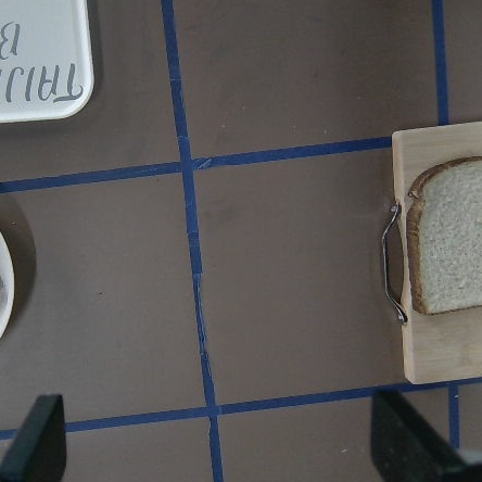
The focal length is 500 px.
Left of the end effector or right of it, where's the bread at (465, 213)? Right.
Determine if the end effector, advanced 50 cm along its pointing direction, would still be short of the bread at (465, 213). No.
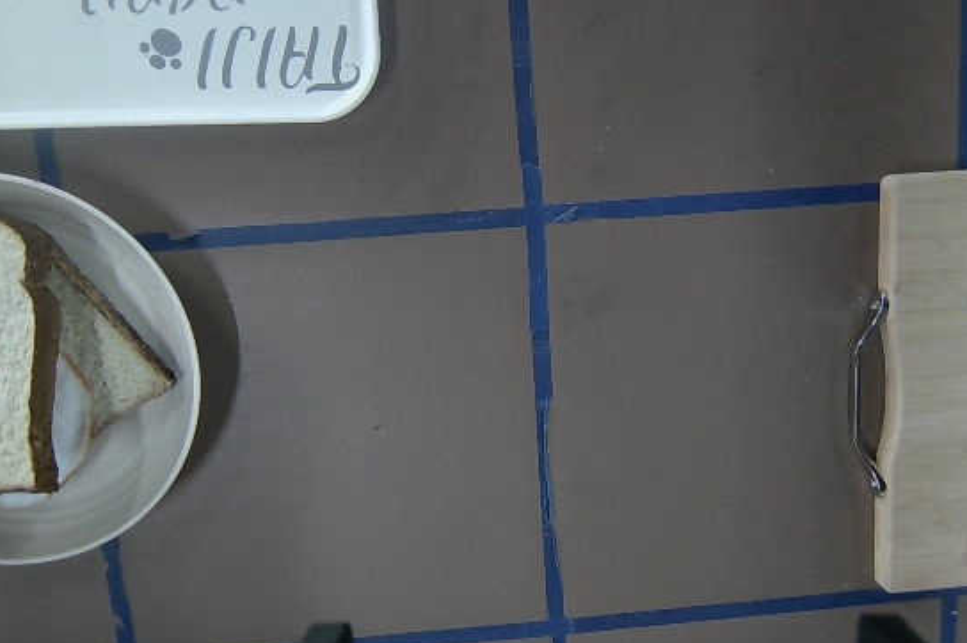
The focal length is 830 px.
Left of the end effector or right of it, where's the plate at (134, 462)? Left.
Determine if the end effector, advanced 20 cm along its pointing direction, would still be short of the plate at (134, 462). Yes.
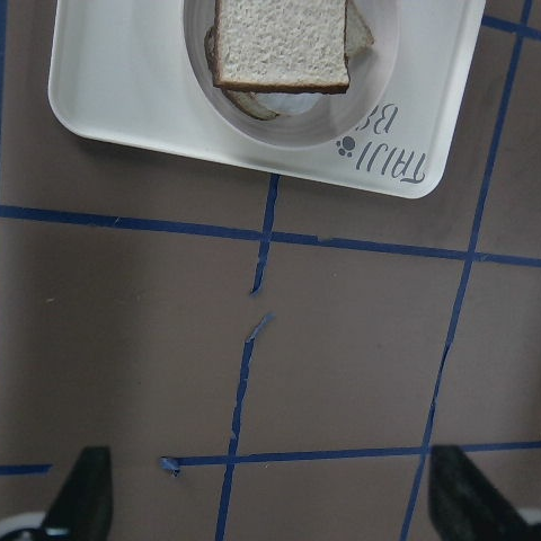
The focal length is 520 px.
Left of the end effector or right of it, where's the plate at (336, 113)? Right.
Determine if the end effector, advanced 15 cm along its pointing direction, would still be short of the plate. Yes.
